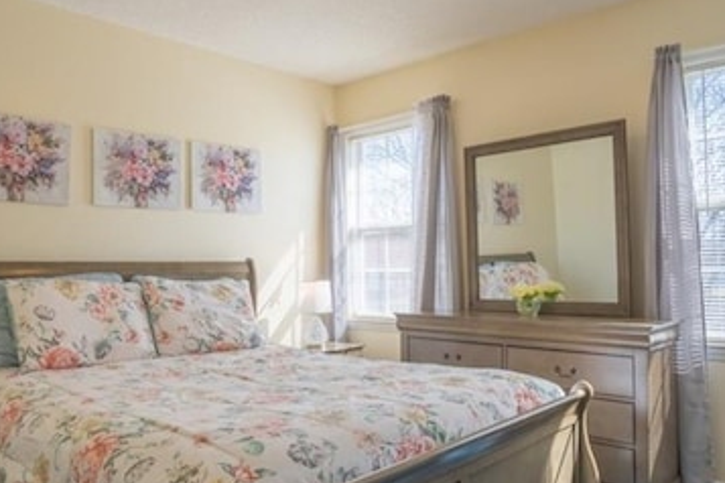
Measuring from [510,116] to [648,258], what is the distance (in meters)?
1.26

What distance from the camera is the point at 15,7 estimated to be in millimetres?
3277

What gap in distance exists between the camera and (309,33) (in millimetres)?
3809

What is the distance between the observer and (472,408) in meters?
2.01

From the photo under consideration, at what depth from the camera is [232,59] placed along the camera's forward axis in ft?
13.9

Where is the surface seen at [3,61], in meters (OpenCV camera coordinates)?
(-1.84, -0.92, 3.23)

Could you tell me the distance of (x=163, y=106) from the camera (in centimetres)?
386

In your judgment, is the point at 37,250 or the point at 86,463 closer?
the point at 86,463

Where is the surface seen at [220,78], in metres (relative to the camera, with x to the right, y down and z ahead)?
(-0.94, -1.09, 4.16)

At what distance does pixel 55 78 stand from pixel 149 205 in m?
0.85

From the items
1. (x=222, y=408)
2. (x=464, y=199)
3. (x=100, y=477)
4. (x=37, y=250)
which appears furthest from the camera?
(x=464, y=199)

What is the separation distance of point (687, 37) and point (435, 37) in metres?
1.45

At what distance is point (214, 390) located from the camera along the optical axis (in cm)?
231

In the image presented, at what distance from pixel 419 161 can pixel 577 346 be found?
67.8 inches

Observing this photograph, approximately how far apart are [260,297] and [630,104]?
2.63 metres

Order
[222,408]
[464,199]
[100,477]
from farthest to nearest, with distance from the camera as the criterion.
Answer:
[464,199] → [222,408] → [100,477]

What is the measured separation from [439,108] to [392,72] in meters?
0.62

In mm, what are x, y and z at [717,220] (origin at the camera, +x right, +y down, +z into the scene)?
(1774, -106, 3034)

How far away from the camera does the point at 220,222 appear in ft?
13.5

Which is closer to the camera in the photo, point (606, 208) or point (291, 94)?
point (606, 208)

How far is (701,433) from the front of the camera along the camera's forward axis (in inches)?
115

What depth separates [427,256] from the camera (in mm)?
4055

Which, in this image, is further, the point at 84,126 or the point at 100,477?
the point at 84,126
